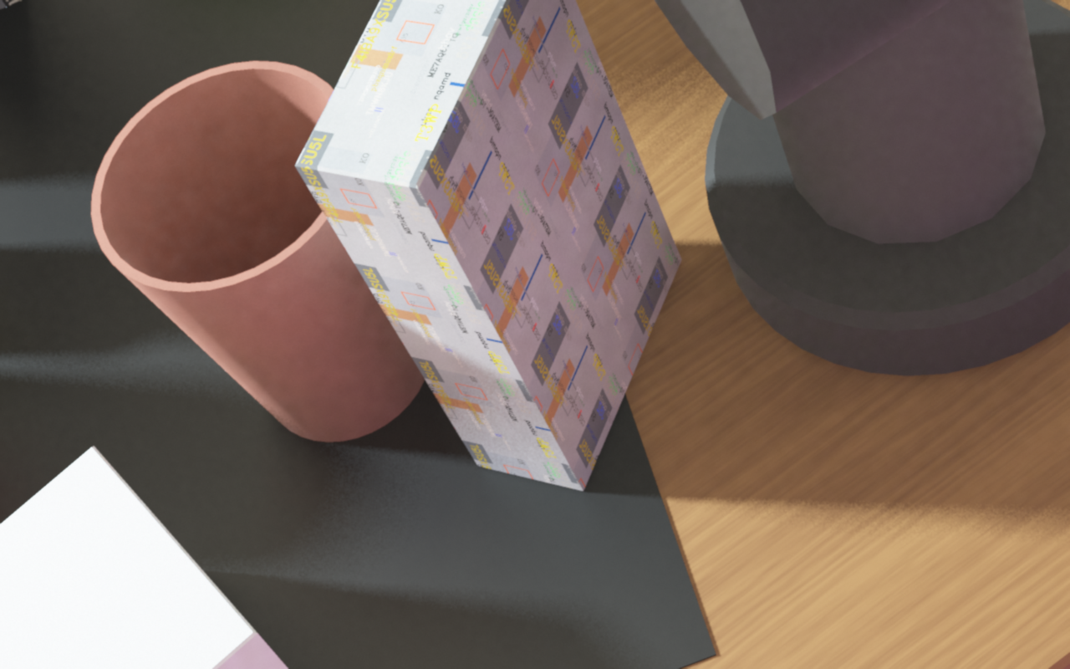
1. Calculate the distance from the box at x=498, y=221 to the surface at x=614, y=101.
76mm
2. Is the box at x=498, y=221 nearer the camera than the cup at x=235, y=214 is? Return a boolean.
true
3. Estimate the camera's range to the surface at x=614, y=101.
729mm
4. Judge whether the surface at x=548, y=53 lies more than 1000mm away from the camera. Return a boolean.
false
